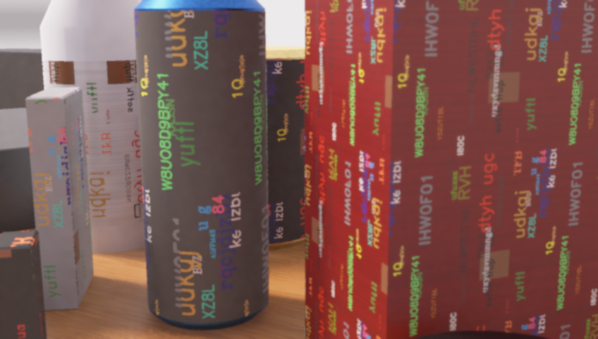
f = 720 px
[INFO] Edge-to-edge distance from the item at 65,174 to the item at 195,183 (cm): 3 cm
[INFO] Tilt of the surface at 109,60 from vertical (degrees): 2°
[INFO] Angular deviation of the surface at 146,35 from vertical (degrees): 0°
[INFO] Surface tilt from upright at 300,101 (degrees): 0°
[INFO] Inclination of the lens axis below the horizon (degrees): 12°
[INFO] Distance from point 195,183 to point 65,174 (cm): 6 cm
